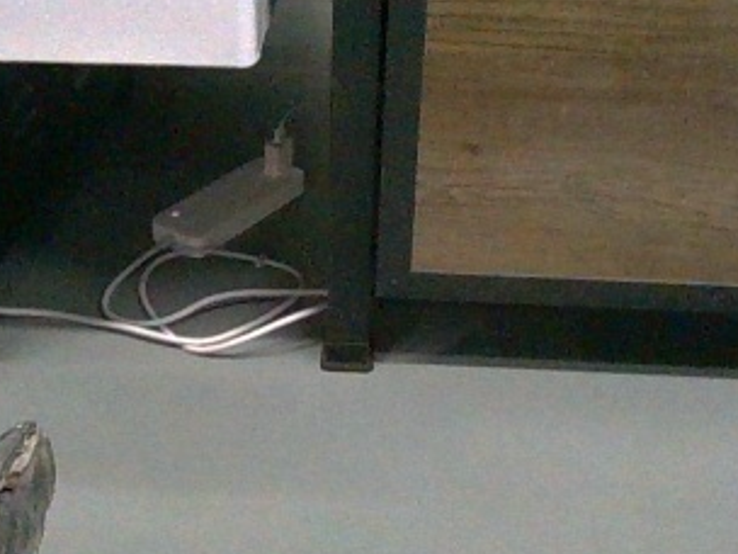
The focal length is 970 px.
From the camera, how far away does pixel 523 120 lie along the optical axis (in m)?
0.840

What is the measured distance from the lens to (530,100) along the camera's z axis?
0.831 metres

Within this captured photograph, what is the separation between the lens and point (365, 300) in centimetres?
91.3

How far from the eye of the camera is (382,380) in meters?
0.910

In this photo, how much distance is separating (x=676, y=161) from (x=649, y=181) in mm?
28

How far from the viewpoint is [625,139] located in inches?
33.37

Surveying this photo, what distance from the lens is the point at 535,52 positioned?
807 millimetres

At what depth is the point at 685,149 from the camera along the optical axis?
852 mm

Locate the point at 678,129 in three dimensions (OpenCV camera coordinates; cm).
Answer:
(26.8, -12.8, 84.2)

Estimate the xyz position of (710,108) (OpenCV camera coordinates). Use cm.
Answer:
(29.1, -14.4, 83.0)

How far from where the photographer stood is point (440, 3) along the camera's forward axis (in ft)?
2.586

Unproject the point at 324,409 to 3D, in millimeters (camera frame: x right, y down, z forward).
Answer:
(-41, 120, 885)

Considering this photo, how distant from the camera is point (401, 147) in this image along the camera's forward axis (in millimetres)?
852

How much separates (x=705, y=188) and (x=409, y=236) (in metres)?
0.269

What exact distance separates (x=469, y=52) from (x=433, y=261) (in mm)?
208
